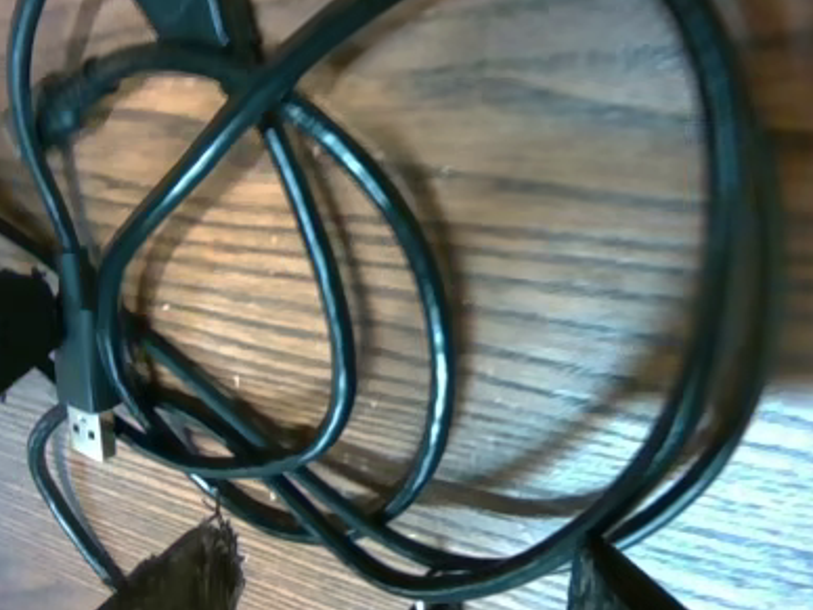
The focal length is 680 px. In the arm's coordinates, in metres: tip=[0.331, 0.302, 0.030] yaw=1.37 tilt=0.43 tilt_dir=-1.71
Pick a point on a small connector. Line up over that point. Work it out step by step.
Small connector: pixel (91, 434)
Where the gripper would land: (494, 425)
Error right in the image ≈ -0.094 m
Error up in the image ≈ -0.022 m
Image right, in the arm's axes = (cos(yaw), sin(yaw)) = (cos(1.37), sin(1.37)) = (0.199, 0.980)
Image up, in the arm's axes = (-sin(yaw), cos(yaw)) = (-0.980, 0.199)
Move = error right × image right + error up × image up = -0.094 × (0.199, 0.980) + (-0.022) × (-0.980, 0.199) = (0.003, -0.096) m
Goal = tip + move = (0.331, 0.302) + (0.003, -0.096) = (0.334, 0.206) m
Distance to move = √(0.003² + (-0.096)²) = 0.096 m
Lined up already (within 0.02 m)? 0.096 ≥ 0.02, so no
